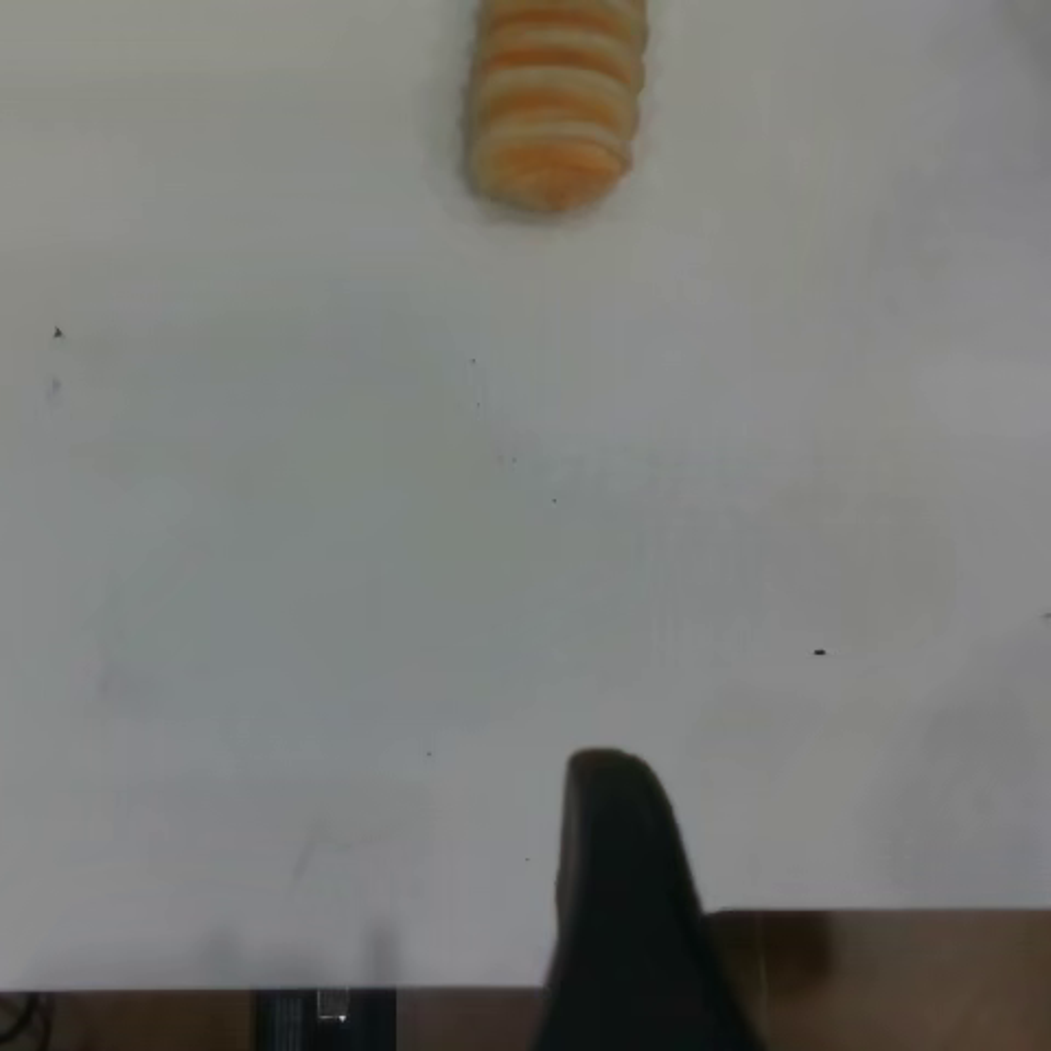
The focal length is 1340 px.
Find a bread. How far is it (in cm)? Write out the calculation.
Position in the image: (557, 71)
Opposite edges: (471, 96), (637, 109)
Size in the image = √((637 − 471)² + (109 − 96)²) = 167 px
True size ≈ 6.2 cm
Distance = focal length × true size ÷ size in the image = 1340 × 6.2 ÷ 167 = 49.7 cm
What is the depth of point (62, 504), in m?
0.485
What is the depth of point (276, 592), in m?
0.481
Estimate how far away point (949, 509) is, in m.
0.504
